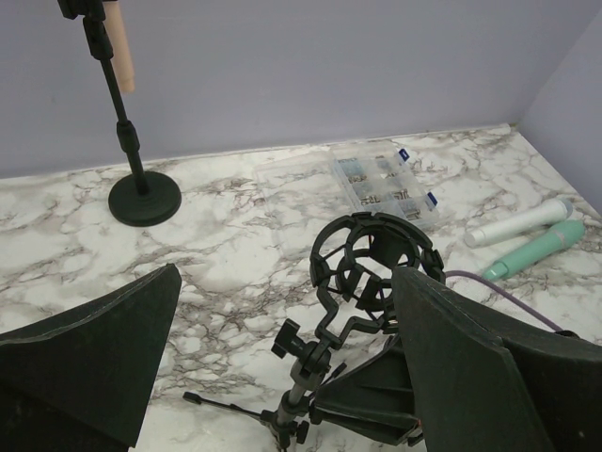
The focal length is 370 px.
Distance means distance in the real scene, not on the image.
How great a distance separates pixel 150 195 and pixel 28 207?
0.180 metres

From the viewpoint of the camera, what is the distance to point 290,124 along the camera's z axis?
0.696 m

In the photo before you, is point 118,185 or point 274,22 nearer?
point 274,22

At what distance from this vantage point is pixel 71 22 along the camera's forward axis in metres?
0.463

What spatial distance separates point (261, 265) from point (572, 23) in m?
0.764

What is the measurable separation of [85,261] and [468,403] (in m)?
0.554

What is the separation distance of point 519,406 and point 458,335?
2.5cm

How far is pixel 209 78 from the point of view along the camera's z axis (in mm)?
576

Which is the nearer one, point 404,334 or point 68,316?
point 68,316

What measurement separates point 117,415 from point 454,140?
85.9 centimetres

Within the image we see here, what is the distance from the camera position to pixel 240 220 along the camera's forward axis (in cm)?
59.8

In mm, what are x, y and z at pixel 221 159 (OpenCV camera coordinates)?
(-151, -130, 678)

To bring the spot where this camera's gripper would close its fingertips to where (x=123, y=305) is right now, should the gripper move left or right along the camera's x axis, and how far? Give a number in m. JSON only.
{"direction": "left", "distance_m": 0.044}

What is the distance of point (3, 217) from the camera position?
53.9 cm

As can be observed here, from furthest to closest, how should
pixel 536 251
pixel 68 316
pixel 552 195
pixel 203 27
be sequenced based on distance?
pixel 552 195, pixel 536 251, pixel 203 27, pixel 68 316

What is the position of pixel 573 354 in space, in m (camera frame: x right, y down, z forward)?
(0.045, 0.021, 0.061)

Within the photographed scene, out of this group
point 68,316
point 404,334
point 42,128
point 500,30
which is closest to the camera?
point 68,316

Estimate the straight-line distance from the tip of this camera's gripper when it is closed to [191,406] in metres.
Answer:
0.354

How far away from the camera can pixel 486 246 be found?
64.2 centimetres

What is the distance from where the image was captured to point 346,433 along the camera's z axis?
0.431 m

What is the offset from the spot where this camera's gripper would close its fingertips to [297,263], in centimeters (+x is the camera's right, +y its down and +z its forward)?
(-0.3, 3.1, 41.7)

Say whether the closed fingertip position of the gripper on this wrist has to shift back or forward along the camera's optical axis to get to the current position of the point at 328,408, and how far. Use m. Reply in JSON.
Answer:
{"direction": "forward", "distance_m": 0.146}

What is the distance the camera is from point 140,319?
4.46 inches

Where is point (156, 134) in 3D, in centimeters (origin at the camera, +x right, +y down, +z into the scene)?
(-24.9, -16.3, 62.2)

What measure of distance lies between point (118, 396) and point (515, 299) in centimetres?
62.0

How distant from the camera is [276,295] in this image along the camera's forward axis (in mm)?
528

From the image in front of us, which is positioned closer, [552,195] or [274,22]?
[274,22]
